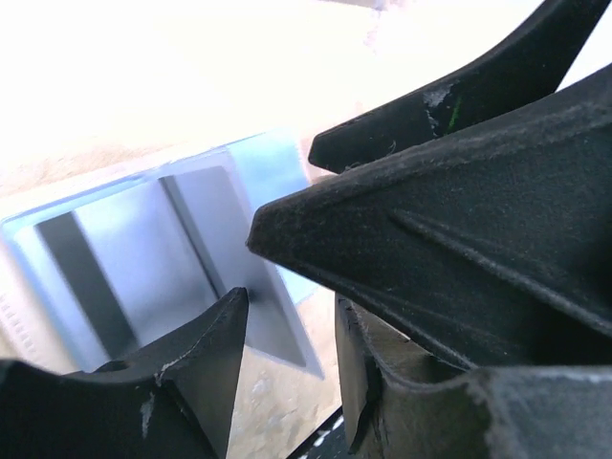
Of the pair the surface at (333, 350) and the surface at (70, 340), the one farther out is the surface at (333, 350).
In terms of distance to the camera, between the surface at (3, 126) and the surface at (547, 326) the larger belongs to the surface at (3, 126).
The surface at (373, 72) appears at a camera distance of 11 in.
